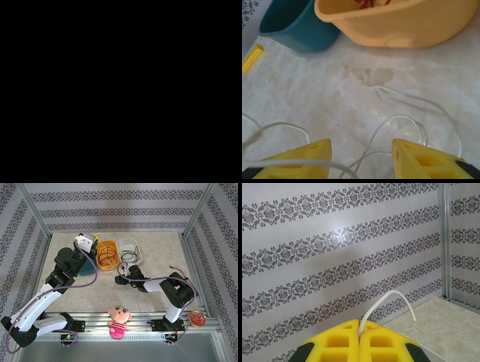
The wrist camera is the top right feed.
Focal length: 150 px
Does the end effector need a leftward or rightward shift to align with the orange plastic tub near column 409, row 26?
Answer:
right
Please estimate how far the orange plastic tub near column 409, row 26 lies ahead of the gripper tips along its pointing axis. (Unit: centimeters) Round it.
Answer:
5 centimeters
